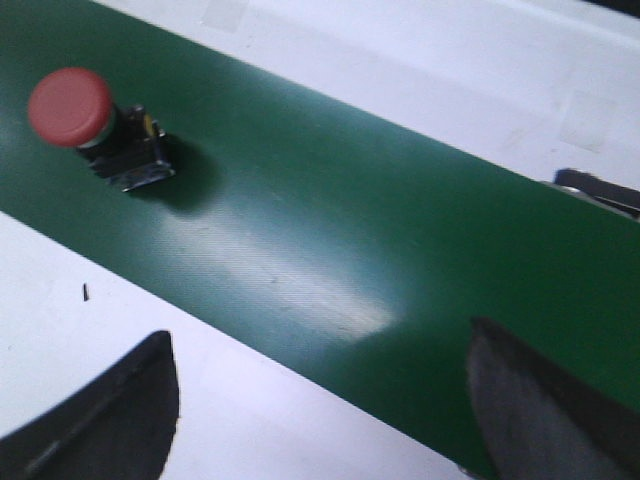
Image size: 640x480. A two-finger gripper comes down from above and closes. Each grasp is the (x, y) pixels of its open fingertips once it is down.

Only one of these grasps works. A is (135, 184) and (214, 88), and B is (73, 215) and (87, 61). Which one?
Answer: B

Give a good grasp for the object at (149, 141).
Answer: [[63, 179], [142, 85]]

